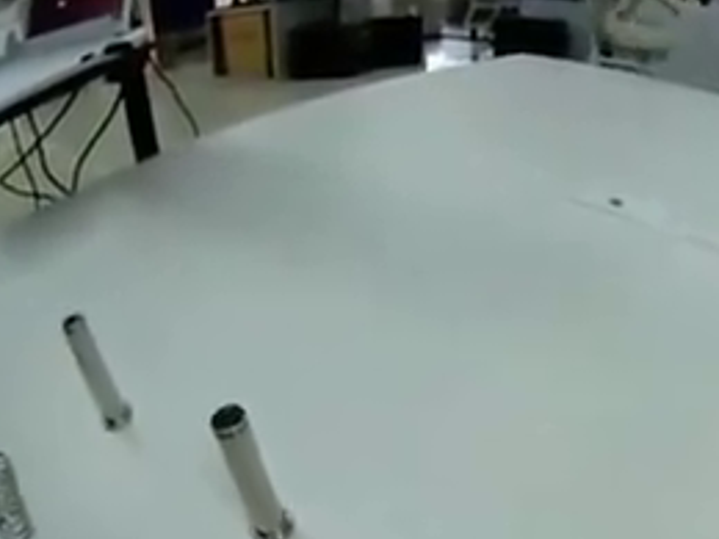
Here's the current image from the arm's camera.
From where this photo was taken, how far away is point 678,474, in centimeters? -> ~19.3 centimeters.
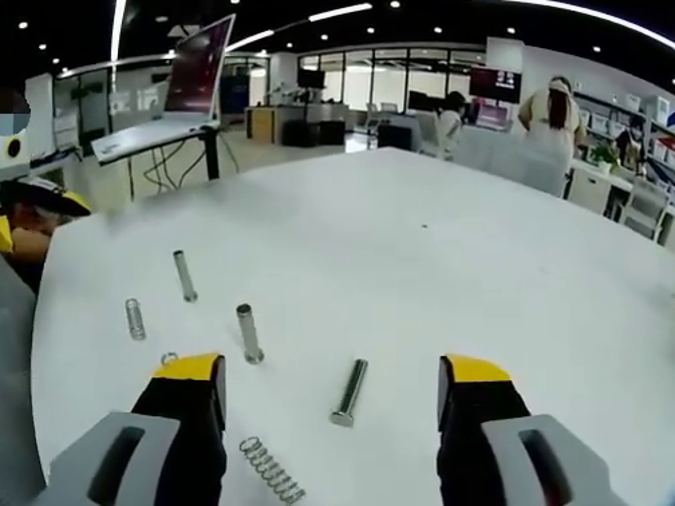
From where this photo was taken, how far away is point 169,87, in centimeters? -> ~61.7 centimeters.
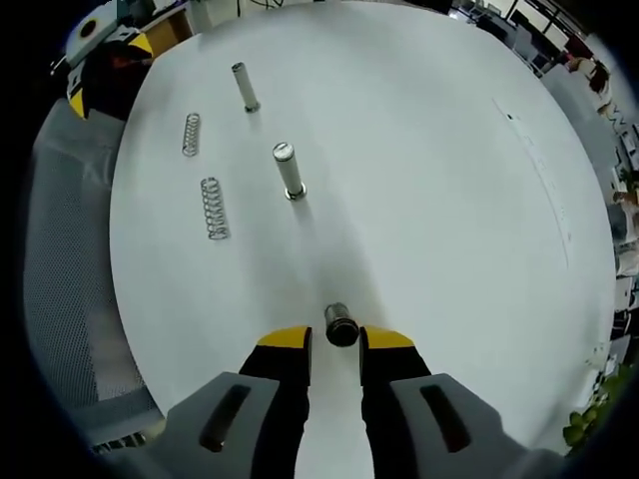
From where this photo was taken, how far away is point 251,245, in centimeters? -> ~15.1 centimeters.
